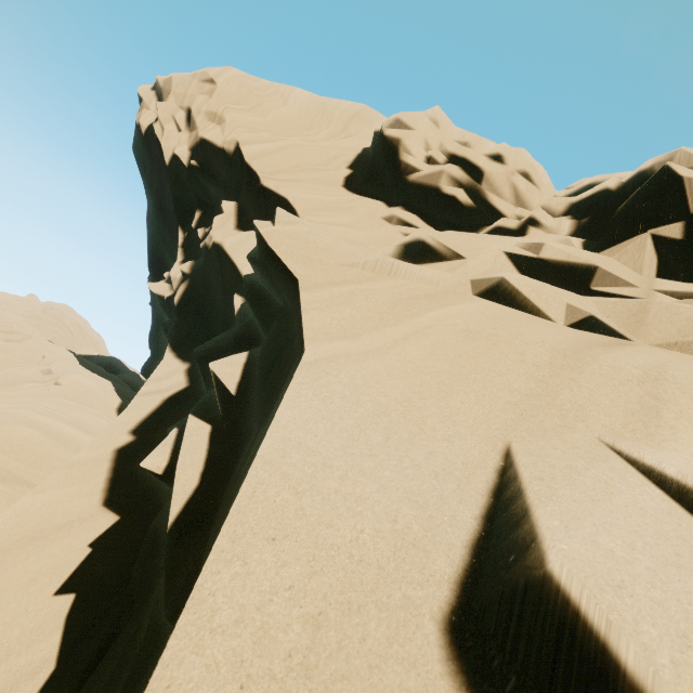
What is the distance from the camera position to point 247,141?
1220 cm

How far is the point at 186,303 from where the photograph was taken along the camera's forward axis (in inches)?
419

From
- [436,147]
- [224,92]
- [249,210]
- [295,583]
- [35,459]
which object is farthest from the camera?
[224,92]

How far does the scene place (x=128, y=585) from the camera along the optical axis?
438cm

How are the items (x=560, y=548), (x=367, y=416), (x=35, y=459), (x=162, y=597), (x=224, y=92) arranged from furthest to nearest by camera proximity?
(x=224, y=92)
(x=35, y=459)
(x=162, y=597)
(x=367, y=416)
(x=560, y=548)

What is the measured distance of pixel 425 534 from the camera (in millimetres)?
979

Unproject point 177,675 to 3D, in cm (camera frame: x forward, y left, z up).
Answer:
(69, 34, -65)

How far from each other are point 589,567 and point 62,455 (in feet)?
34.0

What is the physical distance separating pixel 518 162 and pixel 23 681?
1171 centimetres

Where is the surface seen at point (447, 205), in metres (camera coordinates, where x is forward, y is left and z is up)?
(8.82, -2.58, 3.60)

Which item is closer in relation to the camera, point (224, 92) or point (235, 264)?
point (235, 264)

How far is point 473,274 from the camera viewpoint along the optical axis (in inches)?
170

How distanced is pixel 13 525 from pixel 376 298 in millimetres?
6039

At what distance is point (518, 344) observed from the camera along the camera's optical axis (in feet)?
7.56

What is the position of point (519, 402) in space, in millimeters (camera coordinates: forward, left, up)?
(1709, -852, -275)

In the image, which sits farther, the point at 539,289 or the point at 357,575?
the point at 539,289

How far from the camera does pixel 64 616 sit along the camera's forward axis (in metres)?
4.14

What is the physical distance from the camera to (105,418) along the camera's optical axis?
1078cm

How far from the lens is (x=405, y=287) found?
3756 mm

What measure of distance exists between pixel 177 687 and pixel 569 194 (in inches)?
404

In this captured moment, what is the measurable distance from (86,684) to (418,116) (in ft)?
41.7

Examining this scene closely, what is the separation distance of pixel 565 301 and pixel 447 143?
7971 mm

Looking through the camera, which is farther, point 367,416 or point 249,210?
point 249,210
